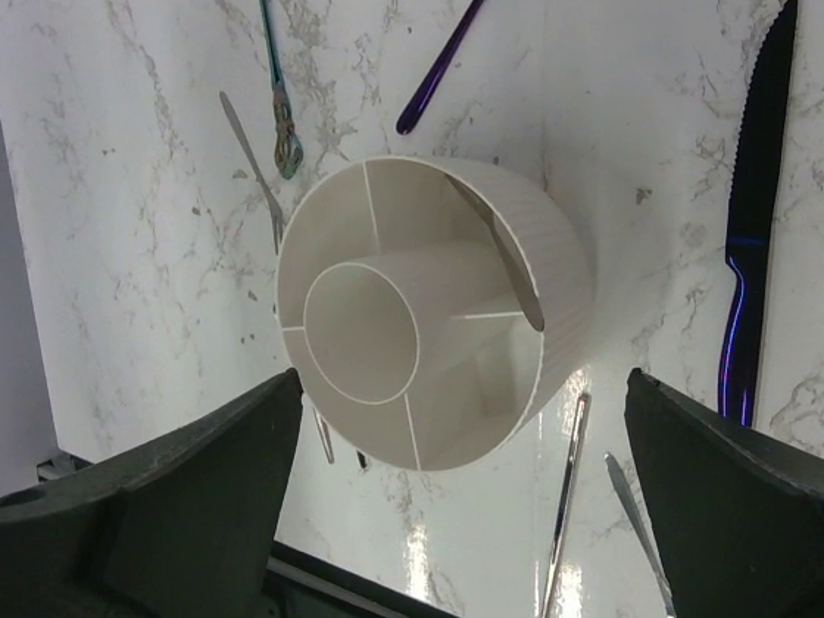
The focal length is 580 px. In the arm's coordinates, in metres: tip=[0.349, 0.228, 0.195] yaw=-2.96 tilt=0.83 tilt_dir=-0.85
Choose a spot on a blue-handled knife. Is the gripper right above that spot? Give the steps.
Blue-handled knife: pixel (757, 171)
Where the gripper would land: (630, 291)
Gap right in the picture: about 0.056 m
Gap up in the picture: about 0.061 m
Picture right, in the arm's axes = (cos(yaw), sin(yaw)) = (cos(-2.96), sin(-2.96)) = (-0.984, -0.181)
Picture up, in the arm's axes = (-sin(yaw), cos(yaw)) = (0.181, -0.984)
Move = gap right * picture right + gap up * picture up = 0.056 * (-0.984, -0.181) + 0.061 * (0.181, -0.984) = (-0.044, -0.070) m
Target = tip + move = (0.349, 0.228) + (-0.044, -0.070) = (0.305, 0.158) m
Length of the move = sqrt((-0.044)^2 + (-0.070)^2) = 0.083 m
Lined up (within 0.02 m)? 0.083 >= 0.02, so no
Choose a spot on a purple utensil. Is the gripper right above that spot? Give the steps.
Purple utensil: pixel (417, 106)
Where the gripper would land: (630, 291)
Gap right in the picture: about -0.129 m
Gap up in the picture: about 0.103 m
Picture right, in the arm's axes = (cos(yaw), sin(yaw)) = (cos(-2.96), sin(-2.96)) = (-0.984, -0.181)
Picture up, in the arm's axes = (-sin(yaw), cos(yaw)) = (0.181, -0.984)
Move = gap right * picture right + gap up * picture up = -0.129 * (-0.984, -0.181) + 0.103 * (0.181, -0.984) = (0.146, -0.078) m
Target = tip + move = (0.349, 0.228) + (0.146, -0.078) = (0.495, 0.150) m
Length of the move = sqrt(0.146^2 + (-0.078)^2) = 0.166 m
Lined up (within 0.02 m)? 0.166 >= 0.02, so no
